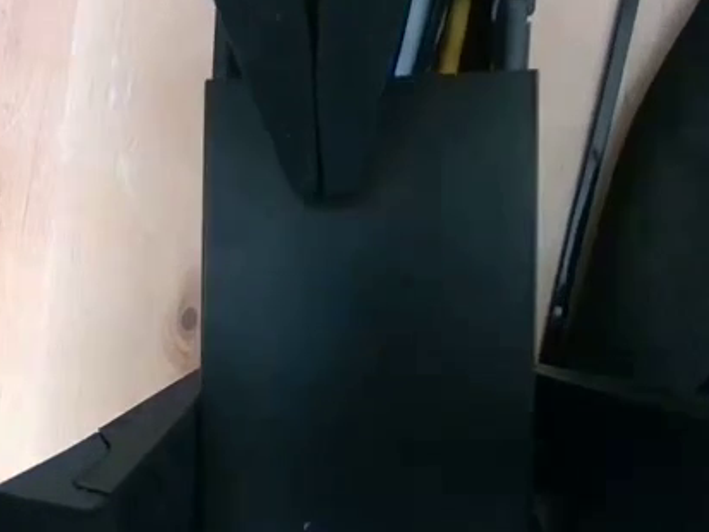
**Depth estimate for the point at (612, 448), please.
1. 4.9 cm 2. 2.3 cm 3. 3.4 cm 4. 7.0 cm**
4.

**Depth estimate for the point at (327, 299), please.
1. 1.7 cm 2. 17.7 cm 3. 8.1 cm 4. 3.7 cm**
3.

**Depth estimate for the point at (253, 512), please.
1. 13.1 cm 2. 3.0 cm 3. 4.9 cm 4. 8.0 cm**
4.

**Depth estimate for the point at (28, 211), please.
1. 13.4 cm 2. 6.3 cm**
1.

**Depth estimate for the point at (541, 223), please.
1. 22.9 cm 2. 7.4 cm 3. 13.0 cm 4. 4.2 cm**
3.

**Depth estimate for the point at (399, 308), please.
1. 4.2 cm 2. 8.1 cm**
2.

